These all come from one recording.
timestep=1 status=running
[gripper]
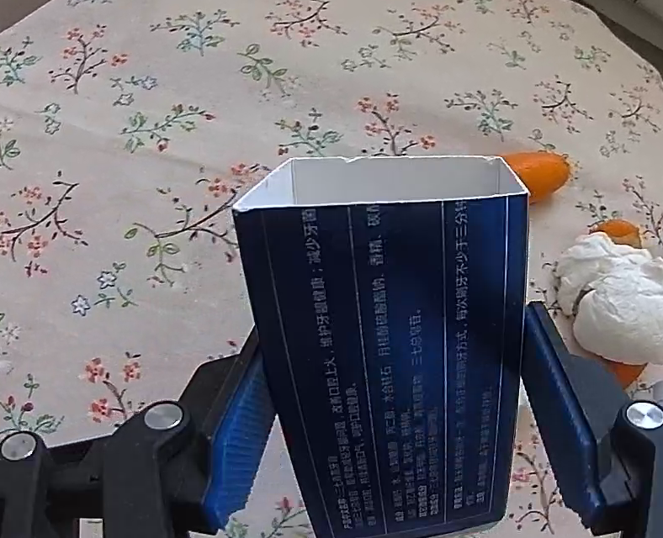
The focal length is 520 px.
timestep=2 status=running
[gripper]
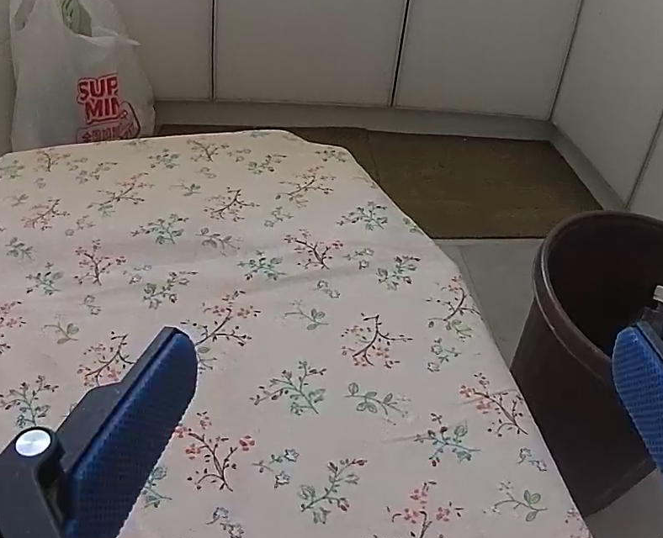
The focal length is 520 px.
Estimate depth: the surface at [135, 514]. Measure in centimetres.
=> 28.3 cm
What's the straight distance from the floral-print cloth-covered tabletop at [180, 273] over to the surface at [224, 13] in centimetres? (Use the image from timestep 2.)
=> 73.8 cm
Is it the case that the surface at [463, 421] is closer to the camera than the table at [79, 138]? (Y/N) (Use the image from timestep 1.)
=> Y
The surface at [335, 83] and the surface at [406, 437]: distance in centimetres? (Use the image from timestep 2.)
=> 91.5 cm
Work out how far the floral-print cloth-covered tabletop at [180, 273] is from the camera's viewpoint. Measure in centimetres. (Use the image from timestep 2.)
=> 44.7 cm
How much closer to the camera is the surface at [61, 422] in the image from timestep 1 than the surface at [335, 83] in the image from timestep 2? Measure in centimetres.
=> 88.2 cm
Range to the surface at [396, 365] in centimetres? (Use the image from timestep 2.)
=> 39.0 cm
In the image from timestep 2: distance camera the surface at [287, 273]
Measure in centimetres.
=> 45.2 cm
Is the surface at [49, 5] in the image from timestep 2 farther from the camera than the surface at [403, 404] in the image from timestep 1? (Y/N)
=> Y
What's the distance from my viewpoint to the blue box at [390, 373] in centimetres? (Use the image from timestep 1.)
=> 10.5 cm
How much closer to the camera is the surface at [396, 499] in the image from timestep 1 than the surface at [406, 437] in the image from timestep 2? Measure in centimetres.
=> 22.1 cm
